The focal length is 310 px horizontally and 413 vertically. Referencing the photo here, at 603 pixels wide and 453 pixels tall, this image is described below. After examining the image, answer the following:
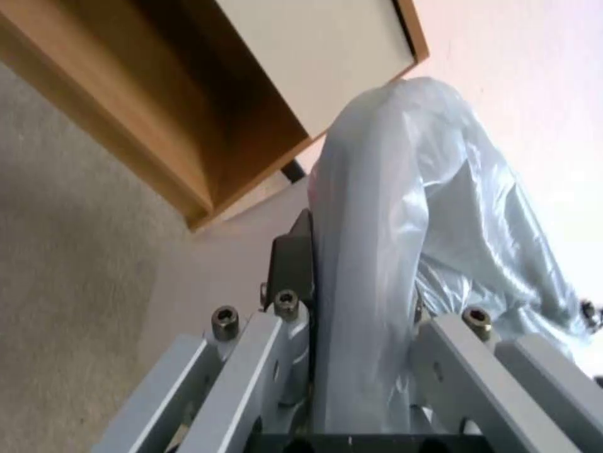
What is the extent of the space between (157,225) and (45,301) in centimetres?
17.6

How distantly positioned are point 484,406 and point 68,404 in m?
0.432

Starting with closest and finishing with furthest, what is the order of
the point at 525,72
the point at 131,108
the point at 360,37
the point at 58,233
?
the point at 360,37 → the point at 58,233 → the point at 131,108 → the point at 525,72

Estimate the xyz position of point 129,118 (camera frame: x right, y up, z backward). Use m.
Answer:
(-0.243, 0.115, -0.437)

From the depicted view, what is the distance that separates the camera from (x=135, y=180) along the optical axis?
493 mm

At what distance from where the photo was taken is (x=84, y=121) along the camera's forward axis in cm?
43.3

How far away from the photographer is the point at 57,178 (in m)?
0.401

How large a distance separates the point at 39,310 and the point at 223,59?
1.600 feet

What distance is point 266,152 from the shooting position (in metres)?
0.490

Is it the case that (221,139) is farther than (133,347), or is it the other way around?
(221,139)

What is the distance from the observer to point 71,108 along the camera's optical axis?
1.377 ft

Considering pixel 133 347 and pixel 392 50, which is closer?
pixel 392 50

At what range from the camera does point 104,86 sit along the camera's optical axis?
418 mm

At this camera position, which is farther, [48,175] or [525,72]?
[525,72]

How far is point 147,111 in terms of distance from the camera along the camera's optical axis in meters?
0.469

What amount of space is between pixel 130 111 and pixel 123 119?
17mm

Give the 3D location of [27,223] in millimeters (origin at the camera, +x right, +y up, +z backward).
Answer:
(-322, 2, -363)

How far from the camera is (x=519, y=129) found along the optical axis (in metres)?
0.822

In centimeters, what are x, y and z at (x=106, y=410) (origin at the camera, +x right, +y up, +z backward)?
(-23.9, -16.9, -37.7)

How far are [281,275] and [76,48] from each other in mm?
446

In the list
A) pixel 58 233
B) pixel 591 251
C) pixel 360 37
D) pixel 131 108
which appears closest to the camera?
pixel 360 37

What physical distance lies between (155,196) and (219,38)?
30.1cm

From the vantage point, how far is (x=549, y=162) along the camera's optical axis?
887 millimetres
